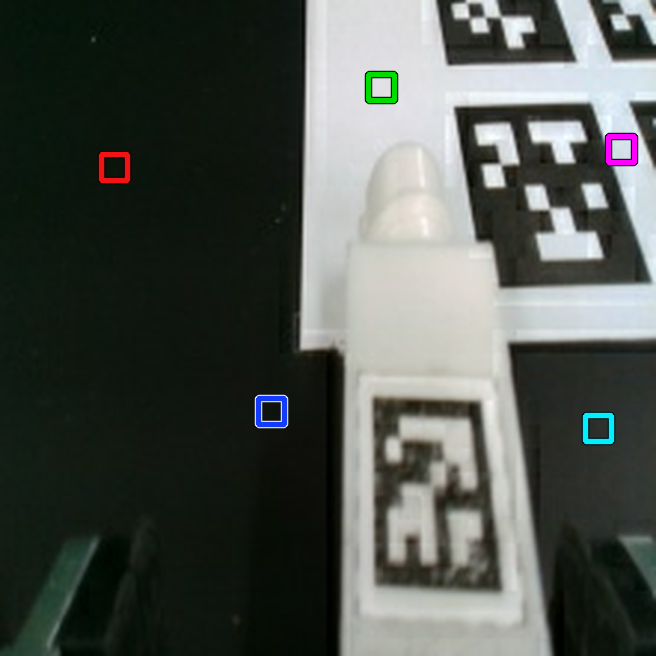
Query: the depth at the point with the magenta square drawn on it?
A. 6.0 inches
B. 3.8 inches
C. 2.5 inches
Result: A.
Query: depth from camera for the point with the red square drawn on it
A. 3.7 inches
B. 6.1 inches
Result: B.
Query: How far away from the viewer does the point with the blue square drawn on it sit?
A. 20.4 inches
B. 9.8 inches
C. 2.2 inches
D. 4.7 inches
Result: D.
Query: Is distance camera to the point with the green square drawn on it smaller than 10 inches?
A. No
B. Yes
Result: B.
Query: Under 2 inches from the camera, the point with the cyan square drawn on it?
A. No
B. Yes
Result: A.
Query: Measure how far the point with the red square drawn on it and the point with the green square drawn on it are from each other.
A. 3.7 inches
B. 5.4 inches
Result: A.
